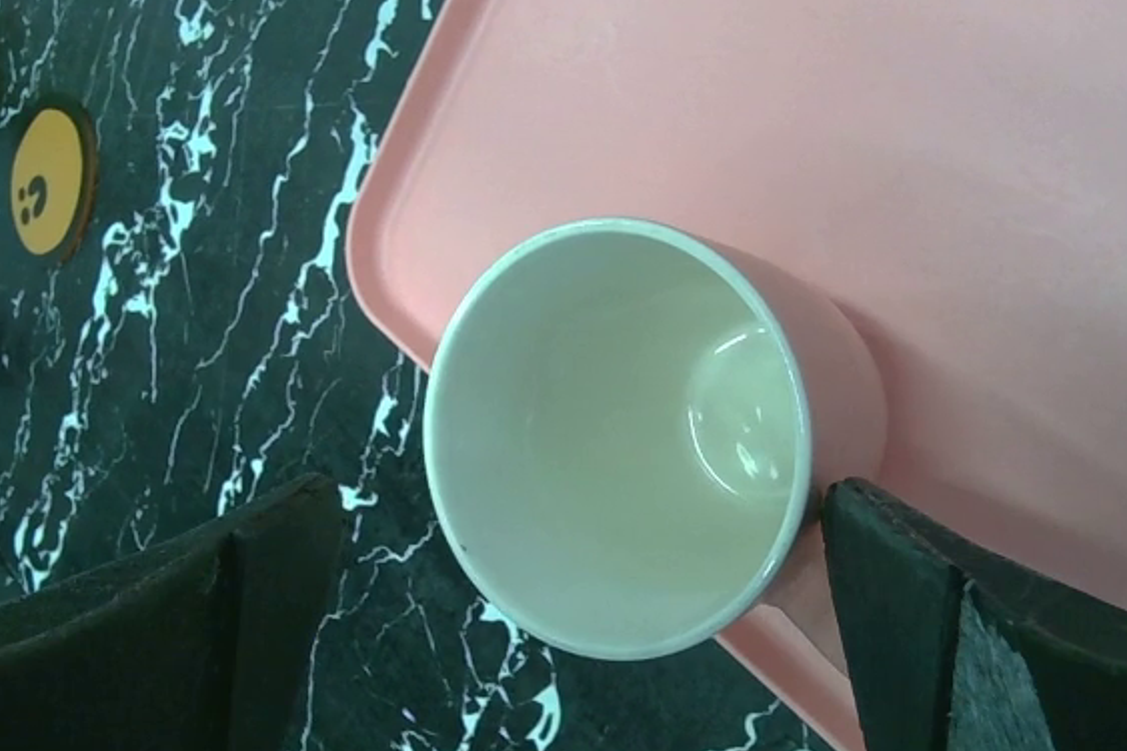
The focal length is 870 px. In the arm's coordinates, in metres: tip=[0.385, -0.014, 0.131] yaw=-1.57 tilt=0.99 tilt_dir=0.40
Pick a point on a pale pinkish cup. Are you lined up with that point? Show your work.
Pale pinkish cup: pixel (653, 395)
Going straight down, the gripper lands at: (754, 464)
Gap right in the image ≈ -0.021 m
Gap up in the image ≈ 0.018 m
Image right, in the arm's axes = (cos(yaw), sin(yaw)) = (cos(-1.57), sin(-1.57)) = (0.001, -1.000)
Image up, in the arm's axes = (-sin(yaw), cos(yaw)) = (1.000, 0.001)
Move = gap right × image right + gap up × image up = -0.021 × (0.001, -1.000) + 0.018 × (1.000, 0.001) = (0.018, 0.021) m
Target = tip + move = (0.385, -0.014) + (0.018, 0.021) = (0.403, 0.007) m
Length of the move = √(0.018² + 0.021²) = 0.028 m
Lined up (within 0.02 m)? 0.028 ≥ 0.02, so no
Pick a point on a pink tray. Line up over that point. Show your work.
Pink tray: pixel (1077, 123)
Going straight down, the gripper lands at: (754, 464)
Gap right in the image ≈ 0.073 m
Gap up in the image ≈ 0.083 m
Image right, in the arm's axes = (cos(yaw), sin(yaw)) = (cos(-1.57), sin(-1.57)) = (0.001, -1.000)
Image up, in the arm's axes = (-sin(yaw), cos(yaw)) = (1.000, 0.001)
Move = gap right × image right + gap up × image up = 0.073 × (0.001, -1.000) + 0.083 × (1.000, 0.001) = (0.083, -0.073) m
Target = tip + move = (0.385, -0.014) + (0.083, -0.073) = (0.468, -0.087) m
Length of the move = √(0.083² + (-0.073)²) = 0.111 m
Lined up before the move (within 0.02 m)? 0.111 ≥ 0.02, so no
